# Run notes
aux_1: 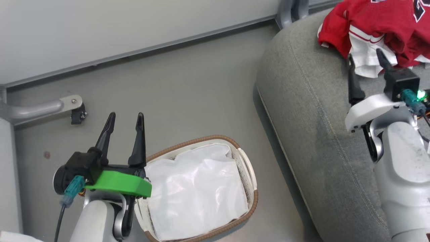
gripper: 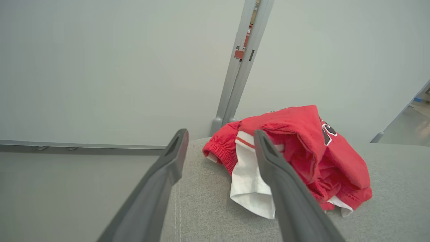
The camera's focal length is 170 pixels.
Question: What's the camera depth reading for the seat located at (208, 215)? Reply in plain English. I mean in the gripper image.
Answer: The seat located at (208, 215) sits about 22.8 centimetres away.

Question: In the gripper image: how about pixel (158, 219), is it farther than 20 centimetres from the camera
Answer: no

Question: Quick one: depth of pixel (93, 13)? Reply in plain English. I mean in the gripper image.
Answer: Approximately 39.1 centimetres.

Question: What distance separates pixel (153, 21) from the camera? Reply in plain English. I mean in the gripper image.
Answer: Roughly 42.9 centimetres from the viewpoint.

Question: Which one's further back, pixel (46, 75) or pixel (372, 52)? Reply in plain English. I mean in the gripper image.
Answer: The more distant is pixel (372, 52).

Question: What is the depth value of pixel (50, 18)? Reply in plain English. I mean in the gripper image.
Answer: Maybe 37.5 centimetres.

